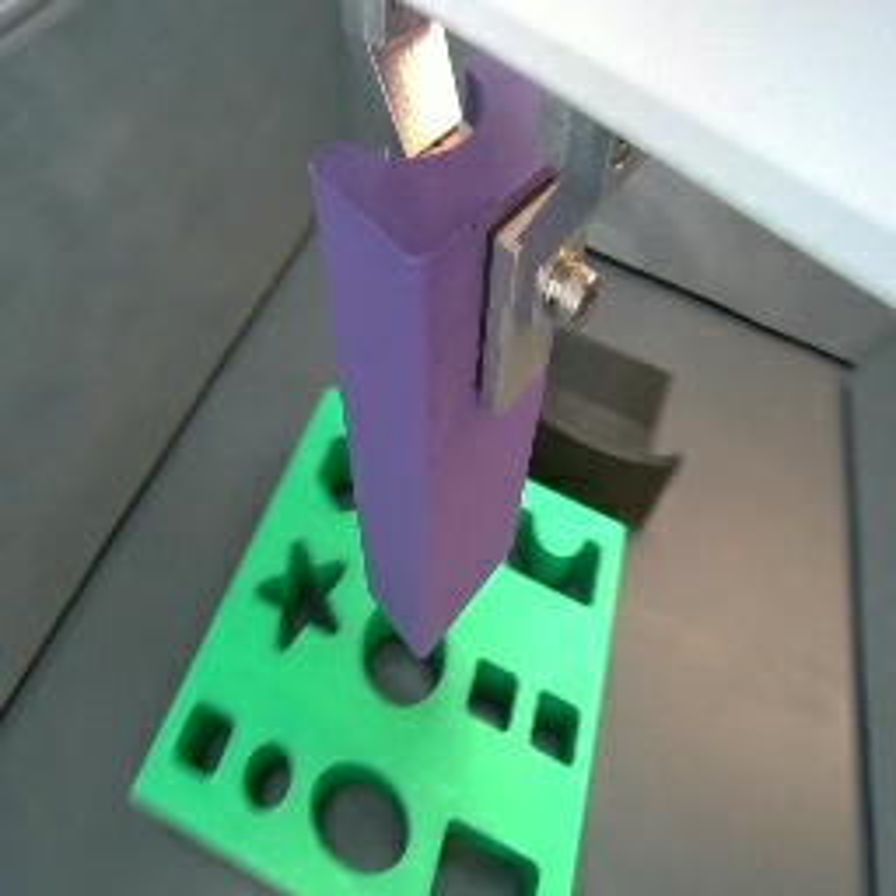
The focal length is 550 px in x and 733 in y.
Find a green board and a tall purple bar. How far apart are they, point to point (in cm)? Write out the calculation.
Green board: at (288, 712), depth ≈ 30.9 cm
Tall purple bar: at (439, 474), depth ≈ 16.2 cm
Gap in the image plane ≈ 13.5 cm
Depth gap = 30.9 - 16.2 = 14.7 cm
Distance = √(gap in the image plane² + depth gap²) = √(13.5² + 14.7²) = 20.0 cm
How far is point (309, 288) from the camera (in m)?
0.52
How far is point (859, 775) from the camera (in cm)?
36.7
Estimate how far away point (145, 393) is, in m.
0.40
